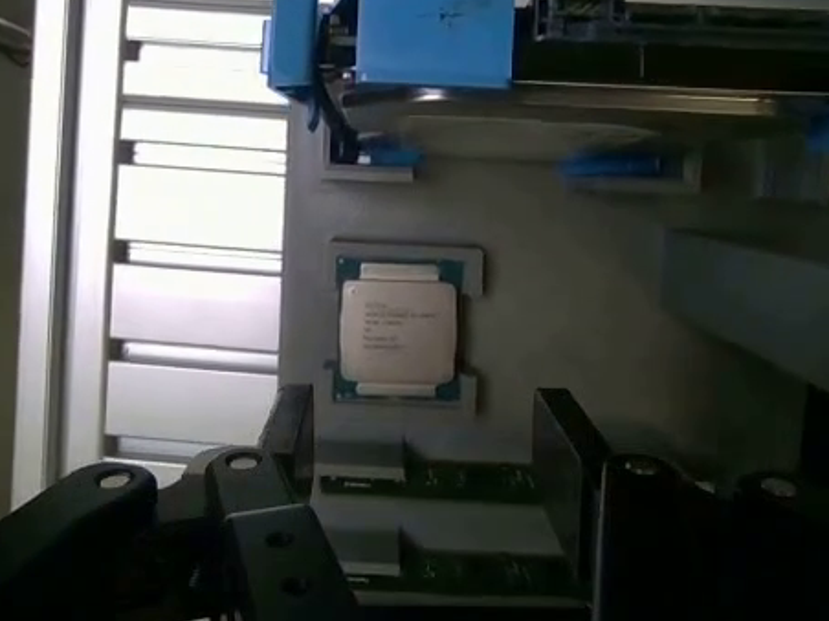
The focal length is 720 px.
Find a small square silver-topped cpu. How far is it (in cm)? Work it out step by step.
Position in the image: (398, 325)
Endpoints: (339, 335), (455, 338)
Size in pixels = √((455 - 339)² + (338 - 335)²) = 116 px
Physical size ≈ 4.2 cm
Distance from the camera = focal length × physical size / size in pixels = 720 × 4.2 / 116 = 26.1 cm
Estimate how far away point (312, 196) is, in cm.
27.5
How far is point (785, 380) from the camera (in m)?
0.267
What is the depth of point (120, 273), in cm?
28.6
